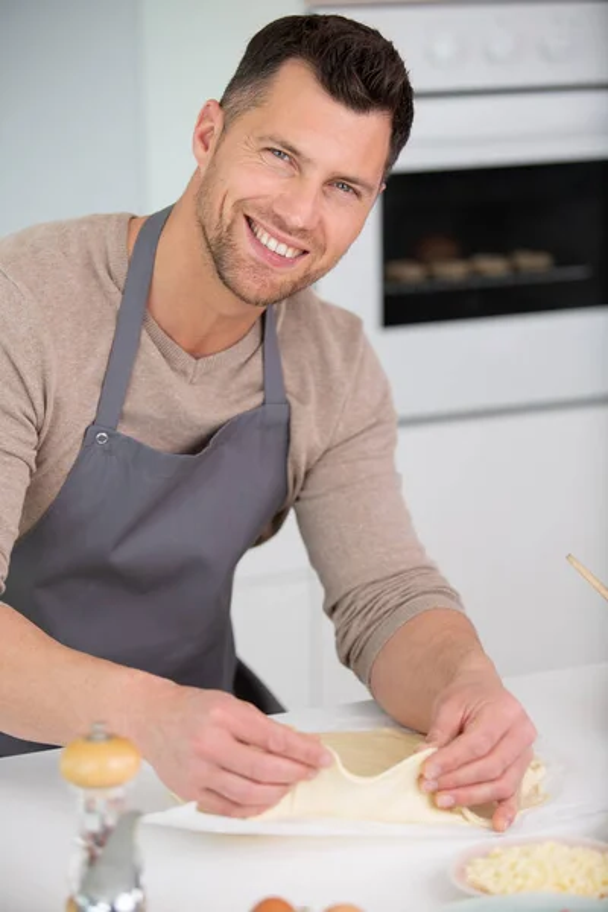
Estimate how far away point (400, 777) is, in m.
1.559
